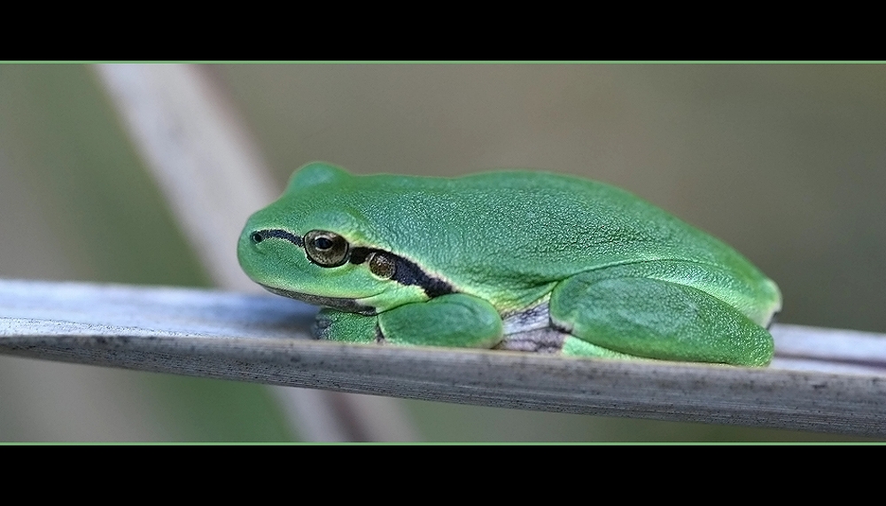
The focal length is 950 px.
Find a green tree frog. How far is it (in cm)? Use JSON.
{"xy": [508, 268], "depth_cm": 7.1}
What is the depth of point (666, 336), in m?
0.07
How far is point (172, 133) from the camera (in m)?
0.08
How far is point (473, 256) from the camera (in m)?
0.07
